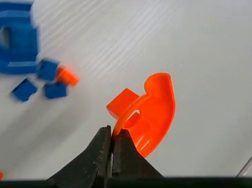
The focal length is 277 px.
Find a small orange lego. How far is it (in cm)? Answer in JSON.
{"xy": [67, 77], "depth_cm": 21.5}
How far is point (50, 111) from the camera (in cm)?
22.0
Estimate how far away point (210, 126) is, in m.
0.332
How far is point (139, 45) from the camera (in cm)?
24.8
